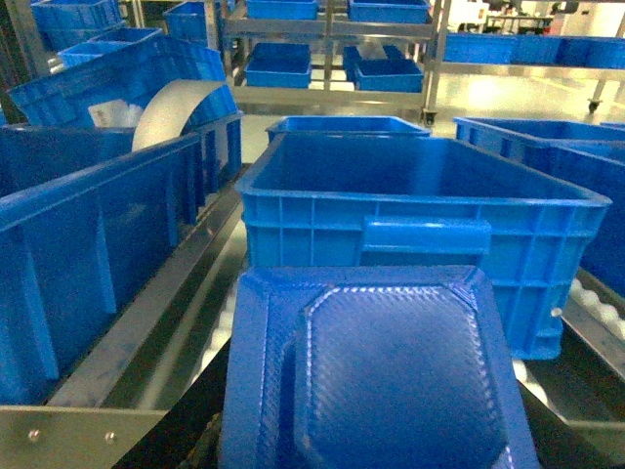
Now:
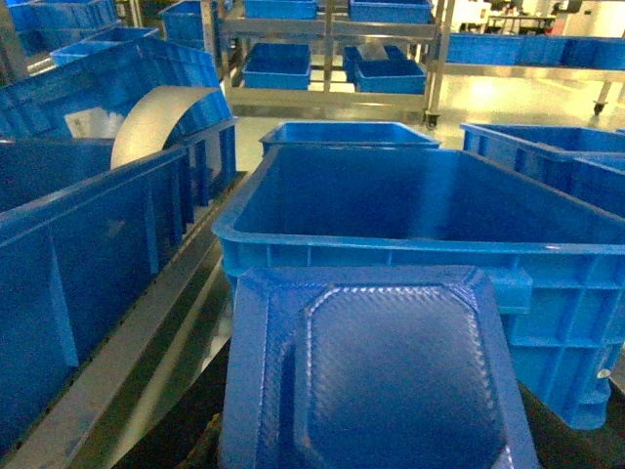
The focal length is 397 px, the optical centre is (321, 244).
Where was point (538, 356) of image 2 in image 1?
[501, 295]
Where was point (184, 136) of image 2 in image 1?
[197, 125]
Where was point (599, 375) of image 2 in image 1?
[552, 313]
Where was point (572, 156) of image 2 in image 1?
[550, 143]
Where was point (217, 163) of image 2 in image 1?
[224, 154]
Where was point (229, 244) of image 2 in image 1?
[248, 198]
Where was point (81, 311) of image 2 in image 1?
[117, 267]
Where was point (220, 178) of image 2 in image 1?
[226, 168]
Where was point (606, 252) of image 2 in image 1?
[551, 203]
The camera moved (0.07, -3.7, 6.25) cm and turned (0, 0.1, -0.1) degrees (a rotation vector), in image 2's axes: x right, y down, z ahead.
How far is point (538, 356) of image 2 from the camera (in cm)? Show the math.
Same point in image 1: (501, 295)
Lens distortion: small
Without the rotation = (501, 295) rotated by (0, -0.1, 0.1) degrees = (500, 295)
Disparity in y = 295 - 356 = -61 px
Pixels from centre = 295 - 244 = 51 px
Depth = (focal length * move down - pixels from centre * move ahead) / disparity = (397 * (-3.7) - 51 * 6.25) / (-61) = (-1468.9 - 318.75) / (-61) = -1787.65 / (-61) = 29.3 cm
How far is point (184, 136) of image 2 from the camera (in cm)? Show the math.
Same point in image 1: (197, 125)
Lens distortion: small
Without the rotation = (197, 125) rotated by (0, -0.1, 0.1) degrees = (196, 125)
Disparity in x = 196 - 184 = 12 px
Pixels from centre = 196 - 321 = -125 px
Depth = (focal length * move right - pixels from centre * move ahead) / disparity = (397 * 0.07 - (-125) * 6.25) / 12 = (27.79 - (-781.25)) / 12 = 809.04 / 12 = 67.4 cm
